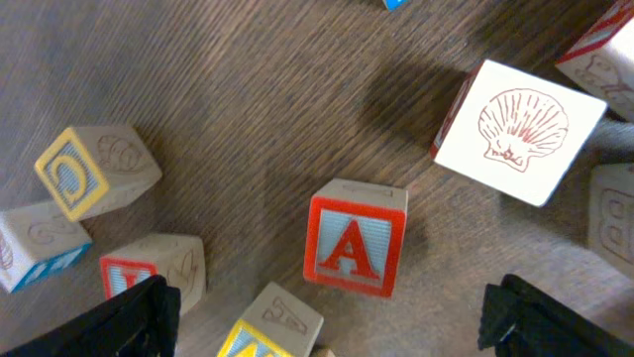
Drag the yellow block at <75, 201> horizontally toward the nearest side edge of the frame. Which of its sides is at the front, left or right?
[A] left
[B] right
-> A
If this image were projected onto a thin translucent screen, which side of the yellow block at <75, 201> would the cube at <358, 216> seem to be on, left or right, to someone standing behind the screen?
[A] right
[B] left
-> B
